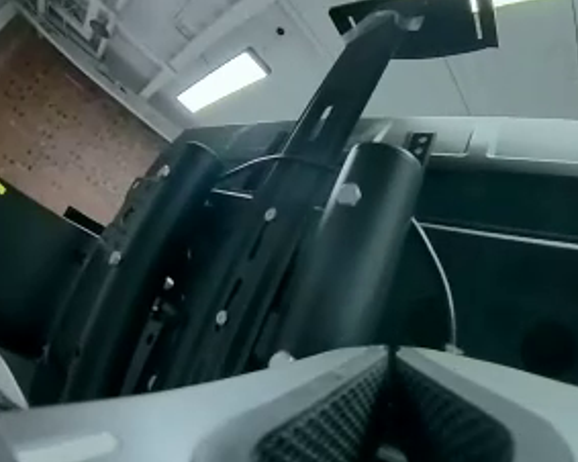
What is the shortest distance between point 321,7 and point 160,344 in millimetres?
1854

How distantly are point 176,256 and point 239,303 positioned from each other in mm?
101

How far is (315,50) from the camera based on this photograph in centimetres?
183.5

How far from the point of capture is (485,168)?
0.27 m

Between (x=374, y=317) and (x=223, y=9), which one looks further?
(x=223, y=9)

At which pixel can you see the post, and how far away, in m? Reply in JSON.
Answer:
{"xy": [350, 223], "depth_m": 0.158}

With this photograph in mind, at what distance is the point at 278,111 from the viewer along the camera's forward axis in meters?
2.68

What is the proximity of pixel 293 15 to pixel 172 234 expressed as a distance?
6.184ft

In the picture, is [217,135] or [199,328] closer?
[199,328]

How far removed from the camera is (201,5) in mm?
1913

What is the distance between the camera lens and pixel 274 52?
2032 millimetres

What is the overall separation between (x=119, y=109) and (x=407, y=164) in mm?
3976

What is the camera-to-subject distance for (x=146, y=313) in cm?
29.1

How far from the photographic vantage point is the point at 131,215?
31.7cm

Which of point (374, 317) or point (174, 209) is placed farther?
point (174, 209)

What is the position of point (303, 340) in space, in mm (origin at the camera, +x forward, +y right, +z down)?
(148, 5, 52)

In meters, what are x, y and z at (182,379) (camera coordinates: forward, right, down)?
(0.246, -0.089, 0.117)

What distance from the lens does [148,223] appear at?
0.30 meters
